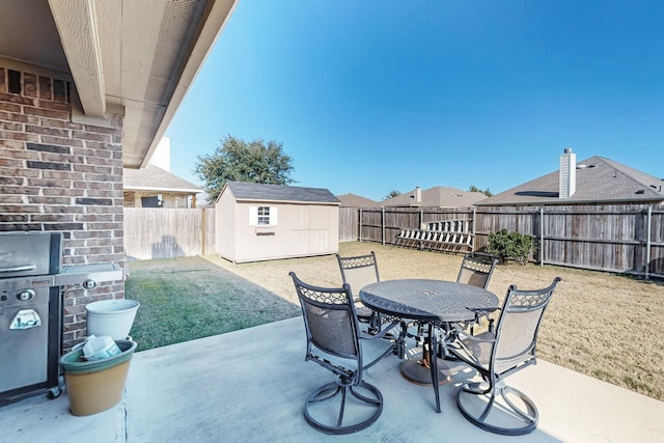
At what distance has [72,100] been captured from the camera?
2.62m

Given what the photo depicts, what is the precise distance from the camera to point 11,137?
239cm

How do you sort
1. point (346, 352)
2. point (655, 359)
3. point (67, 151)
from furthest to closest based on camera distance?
point (655, 359), point (67, 151), point (346, 352)

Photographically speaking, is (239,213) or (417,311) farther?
(239,213)

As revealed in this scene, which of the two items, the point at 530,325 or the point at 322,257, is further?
the point at 322,257

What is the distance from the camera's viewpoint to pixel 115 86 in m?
2.57

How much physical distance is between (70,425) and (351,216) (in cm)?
1416

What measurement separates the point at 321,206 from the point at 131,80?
910 cm

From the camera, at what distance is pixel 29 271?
2.06 metres

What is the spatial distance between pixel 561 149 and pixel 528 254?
601cm

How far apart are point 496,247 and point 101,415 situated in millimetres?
9884

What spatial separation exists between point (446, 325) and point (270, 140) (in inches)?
933

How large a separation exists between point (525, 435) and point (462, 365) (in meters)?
1.01

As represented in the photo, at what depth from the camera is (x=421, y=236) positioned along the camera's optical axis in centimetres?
1241

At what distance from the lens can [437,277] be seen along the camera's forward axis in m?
7.49

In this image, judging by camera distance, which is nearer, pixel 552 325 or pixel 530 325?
pixel 530 325

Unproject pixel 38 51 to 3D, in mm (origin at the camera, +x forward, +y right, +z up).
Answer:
(2250, -2309, 1341)

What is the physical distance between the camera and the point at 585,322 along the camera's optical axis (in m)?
4.28

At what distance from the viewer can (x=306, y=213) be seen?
435 inches

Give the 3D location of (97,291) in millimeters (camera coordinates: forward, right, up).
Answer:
(2719, -2237, -662)

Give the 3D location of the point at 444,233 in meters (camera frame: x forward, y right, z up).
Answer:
(11.59, 4.57, -0.51)

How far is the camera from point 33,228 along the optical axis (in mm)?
2457

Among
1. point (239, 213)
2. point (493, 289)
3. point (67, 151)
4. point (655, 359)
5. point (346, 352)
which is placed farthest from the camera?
point (239, 213)
